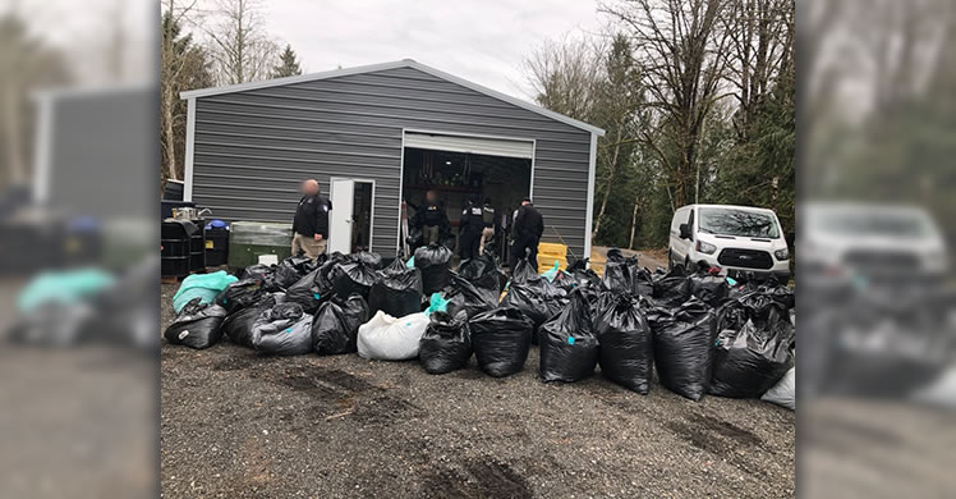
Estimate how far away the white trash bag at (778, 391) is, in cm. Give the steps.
Opposite edges: (793, 366), (793, 410)
Real size ≈ 32.8 cm
Size in the image = 410 - 366 = 44 px
Focal length ≈ 530 px
Depth = focal length × real size / size in the image = 530 × 32.8 / 44 = 395.1 cm
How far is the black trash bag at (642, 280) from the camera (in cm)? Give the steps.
Opposite edges: (643, 267), (644, 296)
Real size ≈ 35.0 cm
Size in the image = √((644 - 643)² + (296 - 267)²) = 29 px
Depth = focal length × real size / size in the image = 530 × 35.0 / 29 = 639.7 cm
